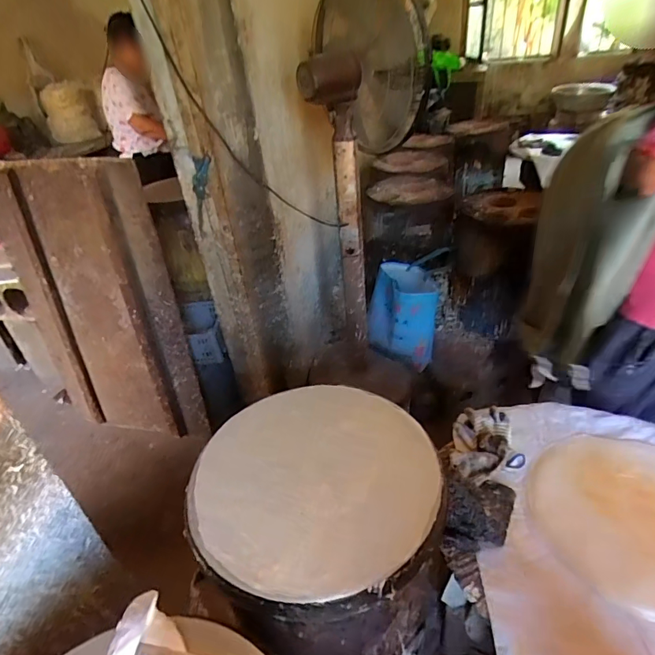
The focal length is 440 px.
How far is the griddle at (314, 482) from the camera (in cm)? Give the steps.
Edges: (186, 494), (441, 494)
True span ≈ 39.4 cm
Span in pixels = 441 - 186 = 255 px
Distance = focal length × true span / span in pixels = 440 × 39.4 / 255 = 68.0 cm
